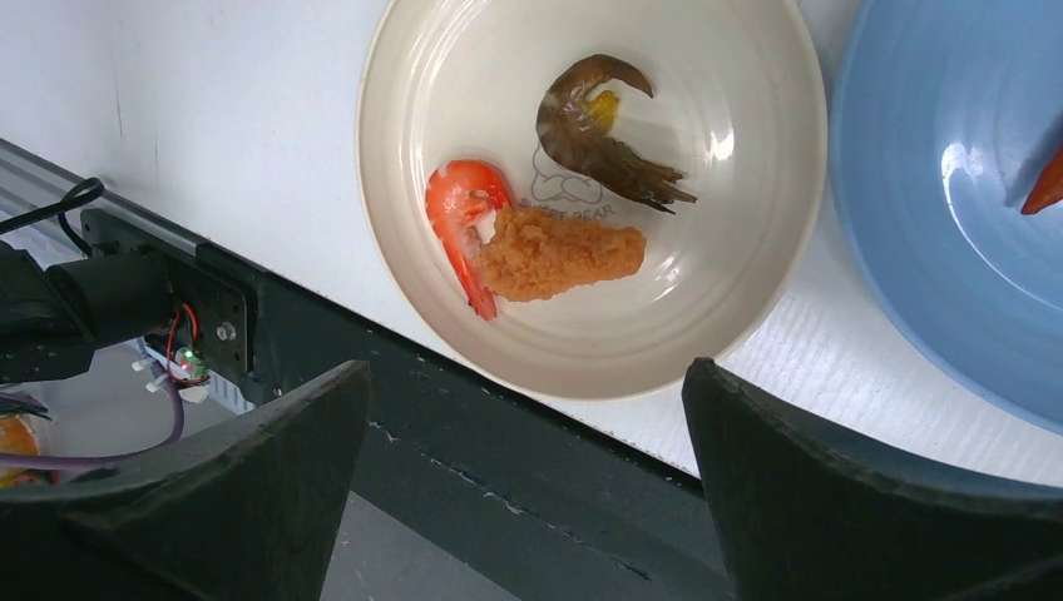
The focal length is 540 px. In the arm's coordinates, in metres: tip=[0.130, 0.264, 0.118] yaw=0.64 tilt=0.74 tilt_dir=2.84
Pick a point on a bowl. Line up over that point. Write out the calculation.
Bowl: pixel (470, 56)
Where the gripper would land: (640, 285)
Error right in the image ≈ -0.082 m
Error up in the image ≈ 0.096 m
Image right, in the arm's axes = (cos(yaw), sin(yaw)) = (cos(0.64), sin(0.64)) = (0.802, 0.597)
Image up, in the arm's axes = (-sin(yaw), cos(yaw)) = (-0.597, 0.802)
Move = error right × image right + error up × image up = -0.082 × (0.802, 0.597) + 0.096 × (-0.597, 0.802) = (-0.123, 0.028) m
Target = tip + move = (0.130, 0.264) + (-0.123, 0.028) = (0.007, 0.292) m
Distance to move = √((-0.123)² + 0.028²) = 0.126 m
Lined up to begin with (within 0.02 m)? 0.126 ≥ 0.02, so no
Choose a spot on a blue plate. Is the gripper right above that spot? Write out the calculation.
Blue plate: pixel (947, 115)
Where the gripper would land: (640, 285)
Error right in the image ≈ 0.097 m
Error up in the image ≈ 0.068 m
Image right, in the arm's axes = (cos(yaw), sin(yaw)) = (cos(0.64), sin(0.64)) = (0.802, 0.597)
Image up, in the arm's axes = (-sin(yaw), cos(yaw)) = (-0.597, 0.802)
Move = error right × image right + error up × image up = 0.097 × (0.802, 0.597) + 0.068 × (-0.597, 0.802) = (0.037, 0.112) m
Target = tip + move = (0.130, 0.264) + (0.037, 0.112) = (0.167, 0.376) m
Distance to move = √(0.037² + 0.112²) = 0.118 m
Lined up (within 0.02 m)? 0.118 ≥ 0.02, so no
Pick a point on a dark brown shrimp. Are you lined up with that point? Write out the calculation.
Dark brown shrimp: pixel (573, 122)
Where the gripper would land: (640, 285)
Error right in the image ≈ -0.030 m
Error up in the image ≈ 0.067 m
Image right, in the arm's axes = (cos(yaw), sin(yaw)) = (cos(0.64), sin(0.64)) = (0.802, 0.597)
Image up, in the arm's axes = (-sin(yaw), cos(yaw)) = (-0.597, 0.802)
Move = error right × image right + error up × image up = -0.030 × (0.802, 0.597) + 0.067 × (-0.597, 0.802) = (-0.064, 0.036) m
Target = tip + move = (0.130, 0.264) + (-0.064, 0.036) = (0.066, 0.300) m
Distance to move = √((-0.064)² + 0.036²) = 0.073 m
Lined up (within 0.02 m)? 0.073 ≥ 0.02, so no
